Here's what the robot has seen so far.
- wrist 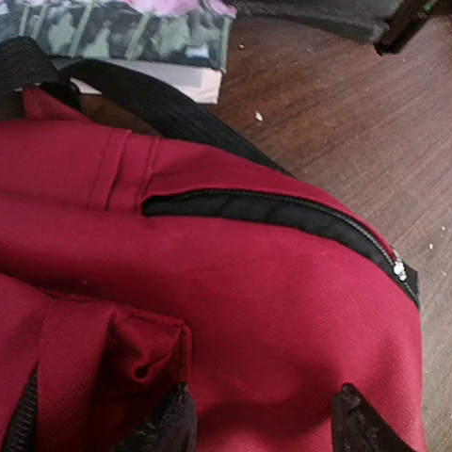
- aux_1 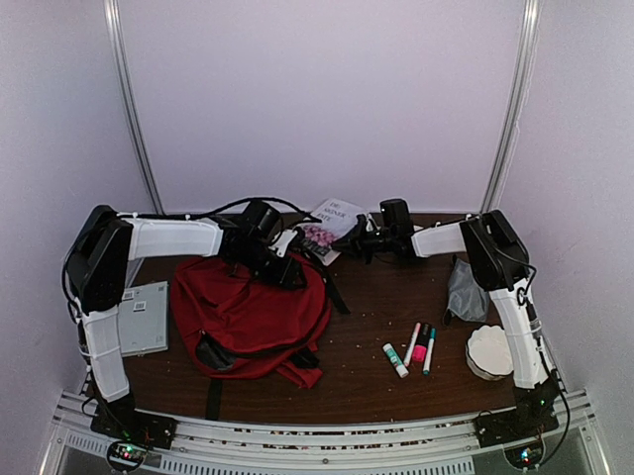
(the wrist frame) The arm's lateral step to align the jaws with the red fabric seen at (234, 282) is 9 mm left.
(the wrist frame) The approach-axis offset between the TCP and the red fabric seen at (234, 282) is 13 mm.
